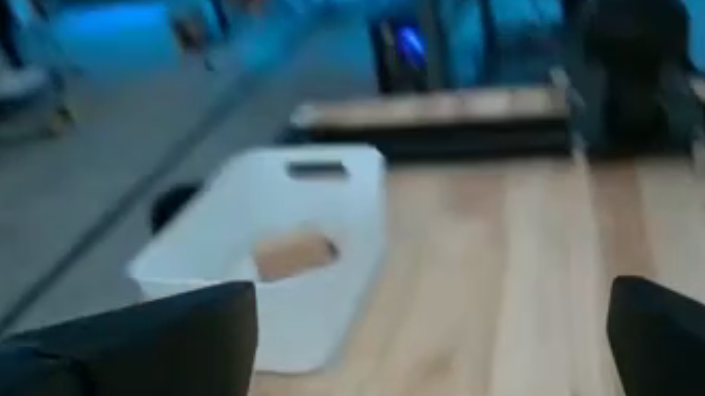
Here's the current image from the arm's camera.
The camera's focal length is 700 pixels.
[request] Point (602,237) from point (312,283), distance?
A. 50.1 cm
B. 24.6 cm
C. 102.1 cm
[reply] B
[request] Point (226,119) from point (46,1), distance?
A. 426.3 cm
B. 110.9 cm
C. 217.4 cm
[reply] C
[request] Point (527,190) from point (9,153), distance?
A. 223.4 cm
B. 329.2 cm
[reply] B
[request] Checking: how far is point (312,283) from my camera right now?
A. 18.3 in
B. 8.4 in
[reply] A
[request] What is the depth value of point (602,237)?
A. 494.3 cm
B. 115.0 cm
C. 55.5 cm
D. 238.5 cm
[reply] C
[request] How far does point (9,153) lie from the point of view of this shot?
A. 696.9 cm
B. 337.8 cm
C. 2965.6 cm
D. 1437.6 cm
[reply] B
